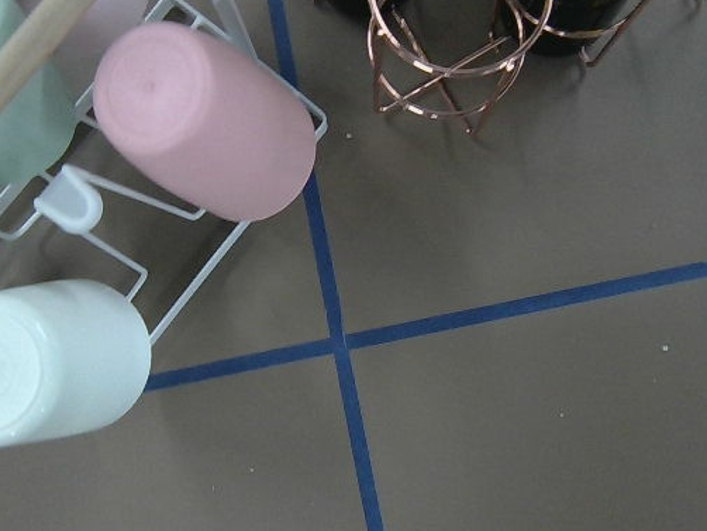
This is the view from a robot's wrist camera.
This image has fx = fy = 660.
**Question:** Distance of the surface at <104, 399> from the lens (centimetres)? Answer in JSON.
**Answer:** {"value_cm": 28.3}

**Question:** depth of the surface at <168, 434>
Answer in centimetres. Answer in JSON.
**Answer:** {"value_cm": 40.2}

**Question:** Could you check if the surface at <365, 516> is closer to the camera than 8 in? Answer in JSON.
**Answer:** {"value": false}

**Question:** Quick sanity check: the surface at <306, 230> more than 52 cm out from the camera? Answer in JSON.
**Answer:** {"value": false}

